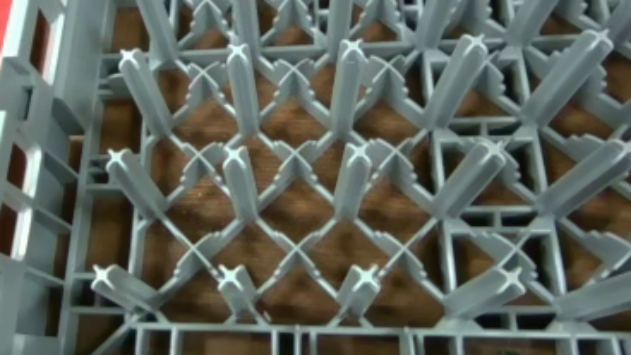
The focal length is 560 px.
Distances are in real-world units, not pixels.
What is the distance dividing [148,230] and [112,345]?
0.066 metres

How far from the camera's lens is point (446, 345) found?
0.292m

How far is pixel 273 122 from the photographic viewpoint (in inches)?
13.38

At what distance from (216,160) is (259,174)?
0.090ft

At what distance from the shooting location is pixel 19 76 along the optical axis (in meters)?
0.255

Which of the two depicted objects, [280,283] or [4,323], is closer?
[4,323]

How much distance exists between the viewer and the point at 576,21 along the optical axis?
35.8 cm

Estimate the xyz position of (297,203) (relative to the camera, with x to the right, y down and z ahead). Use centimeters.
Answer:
(-1.1, 1.5, 32.4)

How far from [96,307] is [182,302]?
46 millimetres

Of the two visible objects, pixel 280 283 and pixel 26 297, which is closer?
pixel 26 297

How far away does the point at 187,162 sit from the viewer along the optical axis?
0.326m

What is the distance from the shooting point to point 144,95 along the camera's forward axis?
27.3cm

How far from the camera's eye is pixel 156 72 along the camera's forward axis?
1.120 feet

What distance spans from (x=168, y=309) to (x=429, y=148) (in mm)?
172

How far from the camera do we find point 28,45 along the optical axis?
0.254 metres

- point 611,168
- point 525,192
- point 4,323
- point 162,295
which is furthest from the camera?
point 525,192

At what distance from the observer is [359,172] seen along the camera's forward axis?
0.809 feet

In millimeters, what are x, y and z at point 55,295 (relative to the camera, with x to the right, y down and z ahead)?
(-141, 65, 284)

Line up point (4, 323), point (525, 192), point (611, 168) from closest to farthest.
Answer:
point (4, 323), point (611, 168), point (525, 192)

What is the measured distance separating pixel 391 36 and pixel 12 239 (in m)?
0.250

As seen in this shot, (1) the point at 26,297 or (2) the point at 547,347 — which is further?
(2) the point at 547,347

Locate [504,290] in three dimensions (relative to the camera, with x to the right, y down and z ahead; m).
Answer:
(0.070, 0.043, 0.226)
